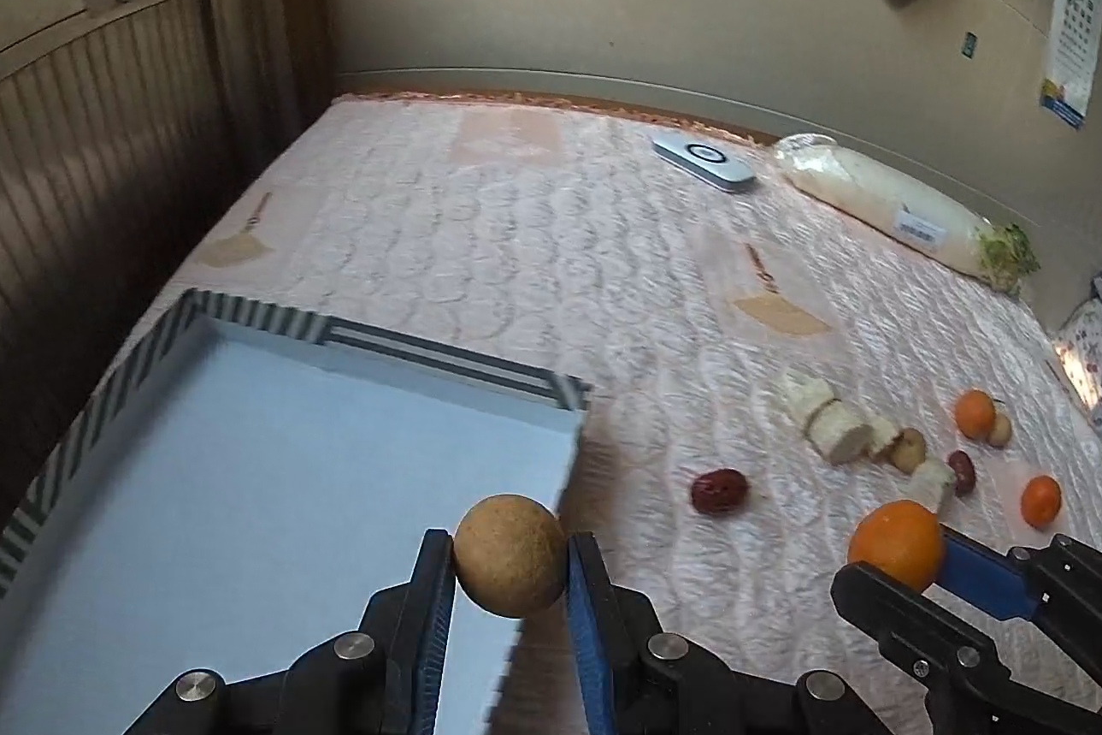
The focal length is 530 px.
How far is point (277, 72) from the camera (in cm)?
54.6
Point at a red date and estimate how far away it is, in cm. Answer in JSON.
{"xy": [719, 492], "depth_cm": 21.5}
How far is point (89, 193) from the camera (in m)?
0.312
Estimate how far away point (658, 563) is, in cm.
20.9
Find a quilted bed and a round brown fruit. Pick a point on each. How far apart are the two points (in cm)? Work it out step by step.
Quilted bed: at (514, 251), depth ≈ 33.3 cm
Round brown fruit: at (509, 554), depth ≈ 10.9 cm
Gap across the image ≈ 14.1 cm
Depth gap = 33.3 - 10.9 = 22.4 cm
Distance = √(gap across the image² + depth gap²) = √(14.1² + 22.4²) = 26.5 cm
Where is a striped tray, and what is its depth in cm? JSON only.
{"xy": [86, 430], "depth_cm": 19.2}
